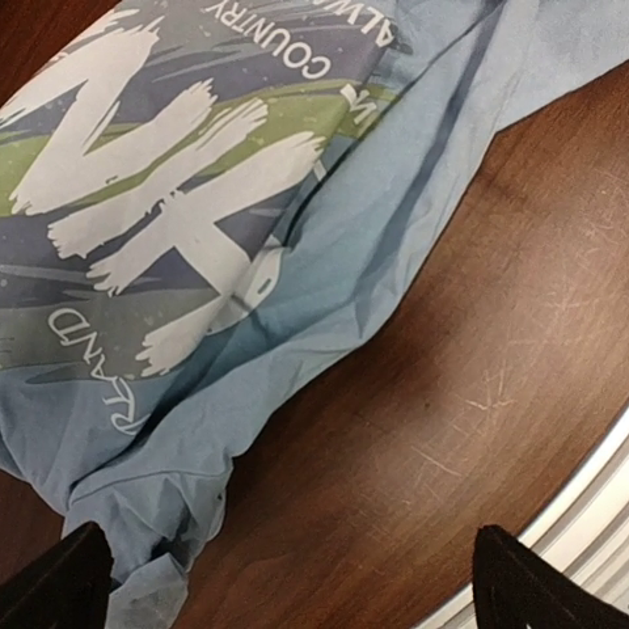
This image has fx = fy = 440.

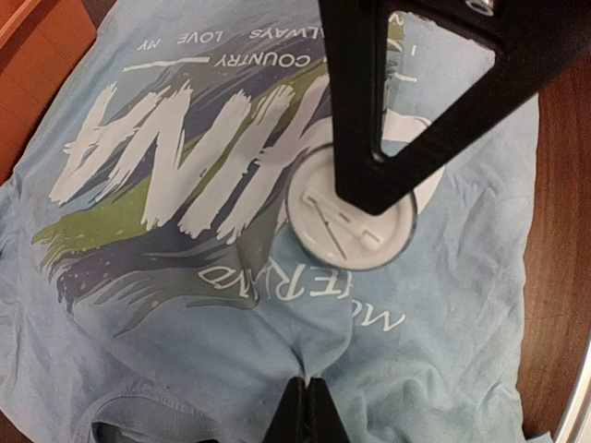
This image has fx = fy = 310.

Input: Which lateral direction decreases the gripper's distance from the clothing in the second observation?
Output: left
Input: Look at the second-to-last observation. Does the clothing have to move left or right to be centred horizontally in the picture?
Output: right
